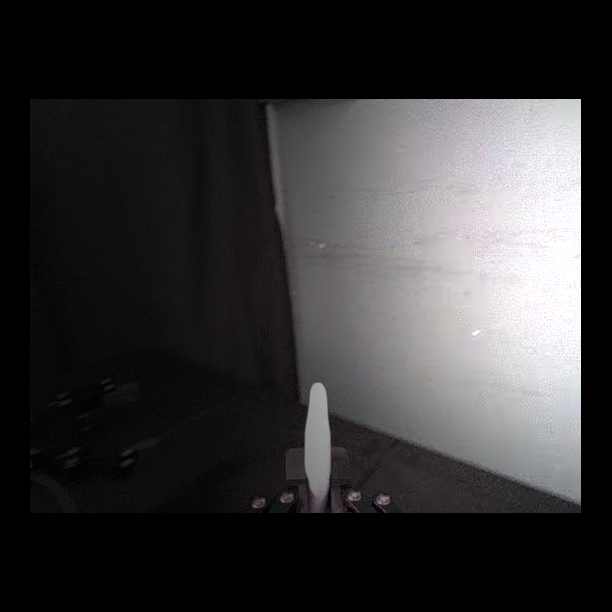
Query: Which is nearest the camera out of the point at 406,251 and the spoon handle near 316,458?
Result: spoon handle near 316,458
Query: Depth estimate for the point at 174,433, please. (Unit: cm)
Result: 53.6
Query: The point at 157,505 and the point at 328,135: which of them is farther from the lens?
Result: point at 328,135
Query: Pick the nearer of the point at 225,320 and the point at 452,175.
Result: point at 452,175
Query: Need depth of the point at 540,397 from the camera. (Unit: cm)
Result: 67.2
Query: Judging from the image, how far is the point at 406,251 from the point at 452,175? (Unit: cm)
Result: 14.8
